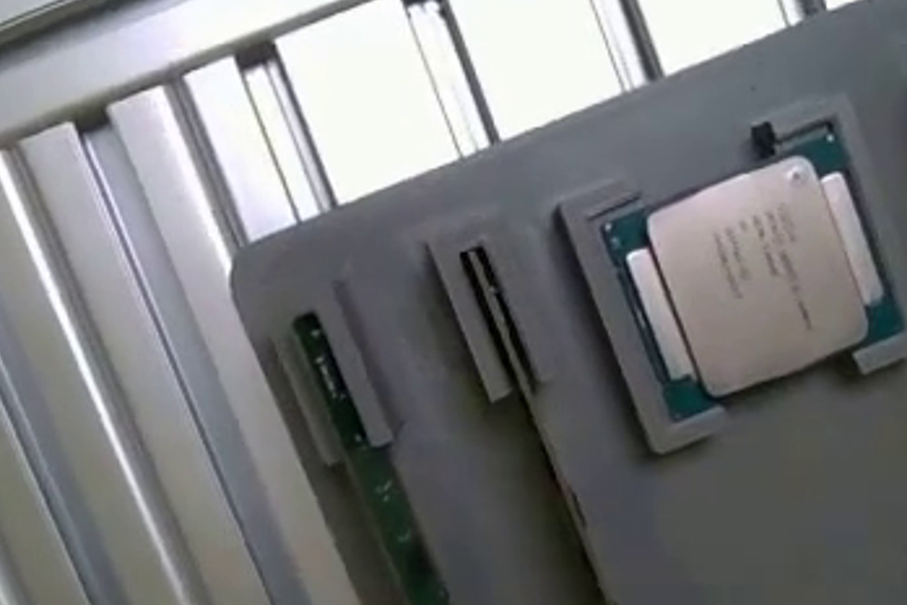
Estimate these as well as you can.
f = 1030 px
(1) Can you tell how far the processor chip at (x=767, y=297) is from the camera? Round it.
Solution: ~22 cm
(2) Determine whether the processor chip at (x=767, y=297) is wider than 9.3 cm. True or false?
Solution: False
